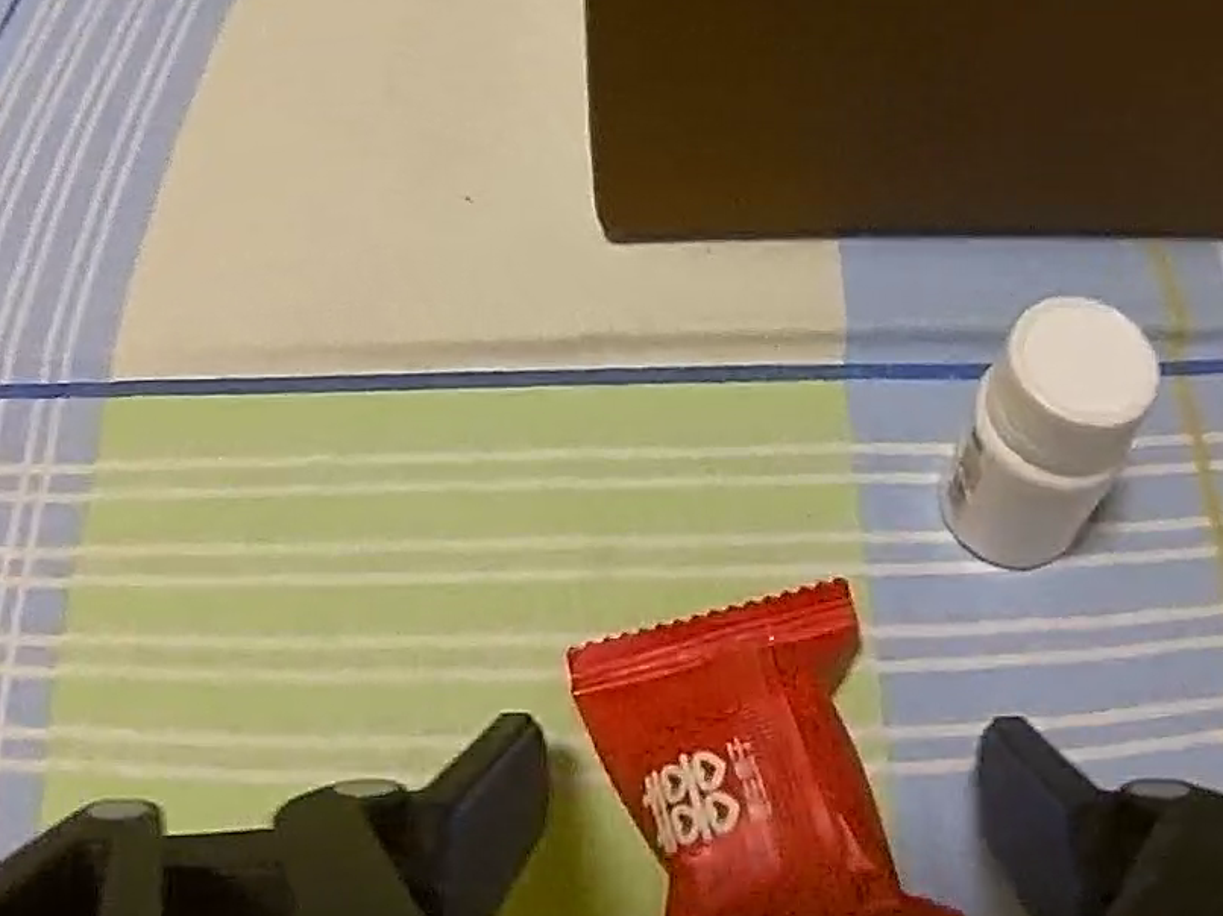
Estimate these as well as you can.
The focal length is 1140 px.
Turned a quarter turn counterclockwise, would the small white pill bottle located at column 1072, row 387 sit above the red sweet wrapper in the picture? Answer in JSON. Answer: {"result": "yes"}
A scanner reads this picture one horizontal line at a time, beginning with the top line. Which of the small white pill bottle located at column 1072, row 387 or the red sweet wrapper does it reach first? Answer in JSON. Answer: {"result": "the small white pill bottle"}
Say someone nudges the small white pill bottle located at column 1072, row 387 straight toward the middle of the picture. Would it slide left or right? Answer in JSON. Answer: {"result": "left"}
